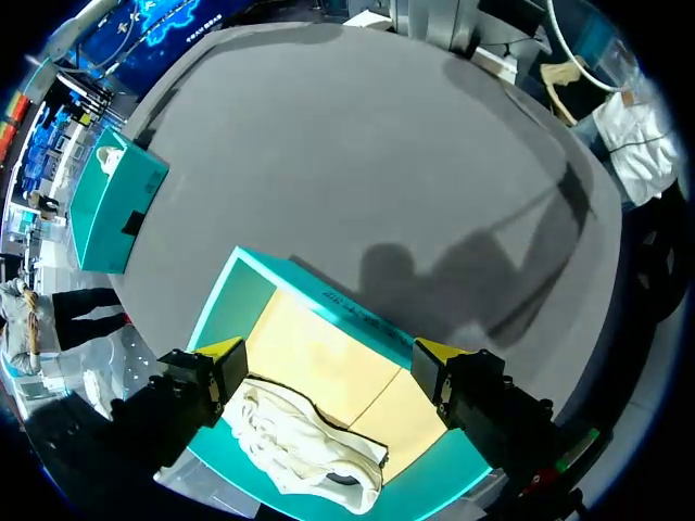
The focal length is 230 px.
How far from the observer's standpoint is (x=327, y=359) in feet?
0.996

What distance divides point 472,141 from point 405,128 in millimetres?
123

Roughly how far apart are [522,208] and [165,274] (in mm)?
674

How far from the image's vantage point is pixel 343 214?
329mm

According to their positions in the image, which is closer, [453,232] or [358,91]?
[453,232]

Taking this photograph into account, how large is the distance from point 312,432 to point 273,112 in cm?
54.5

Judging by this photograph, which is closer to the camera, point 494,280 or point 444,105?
point 494,280

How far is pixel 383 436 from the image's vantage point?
280 millimetres

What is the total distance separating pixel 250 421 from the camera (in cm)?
23.2

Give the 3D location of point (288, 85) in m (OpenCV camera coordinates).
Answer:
(-0.111, -0.373, 0.377)

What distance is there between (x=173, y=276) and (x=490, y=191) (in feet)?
1.931

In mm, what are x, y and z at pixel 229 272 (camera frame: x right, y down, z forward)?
(-102, 12, 194)

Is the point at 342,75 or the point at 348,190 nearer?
the point at 348,190

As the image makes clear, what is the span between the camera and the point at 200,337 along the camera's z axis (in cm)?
19.5

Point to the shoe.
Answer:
(305, 449)

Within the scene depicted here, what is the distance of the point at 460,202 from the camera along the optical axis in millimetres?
307

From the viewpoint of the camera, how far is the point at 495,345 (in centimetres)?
27.7

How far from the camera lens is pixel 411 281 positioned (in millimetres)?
306
